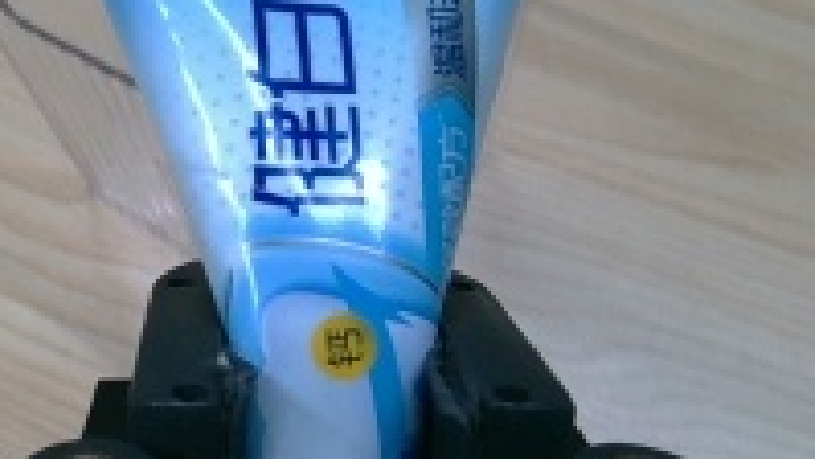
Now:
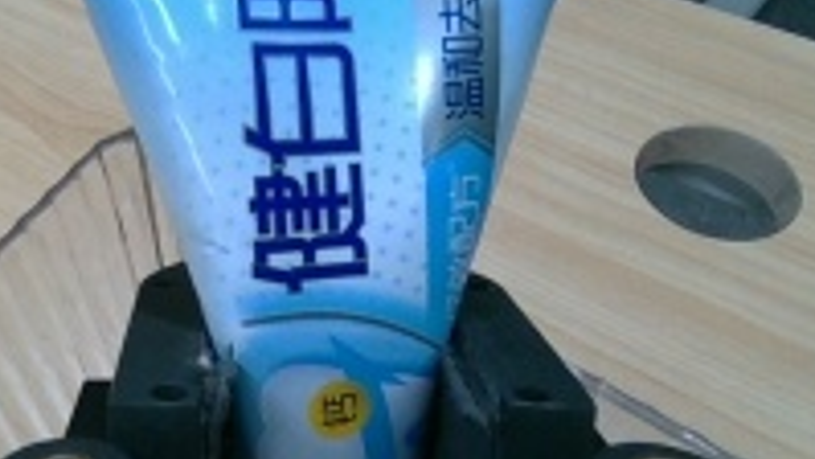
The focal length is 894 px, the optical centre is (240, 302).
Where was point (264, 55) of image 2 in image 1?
moved
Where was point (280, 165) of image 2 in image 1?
moved
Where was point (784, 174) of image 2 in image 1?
out of view
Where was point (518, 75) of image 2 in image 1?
moved
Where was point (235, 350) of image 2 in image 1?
moved
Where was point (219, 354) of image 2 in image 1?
on the gripper
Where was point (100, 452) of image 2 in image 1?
on the gripper
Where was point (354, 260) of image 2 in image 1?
moved
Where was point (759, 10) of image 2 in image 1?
out of view
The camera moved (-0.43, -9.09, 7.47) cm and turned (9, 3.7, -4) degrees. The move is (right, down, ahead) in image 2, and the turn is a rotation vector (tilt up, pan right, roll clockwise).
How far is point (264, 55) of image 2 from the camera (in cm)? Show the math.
Same point in image 1: it moved, so can't triangulate
Estimated depth ≈ 8.4 cm
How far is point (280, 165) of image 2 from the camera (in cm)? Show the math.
Same point in image 1: it moved, so can't triangulate
Estimated depth ≈ 8.4 cm
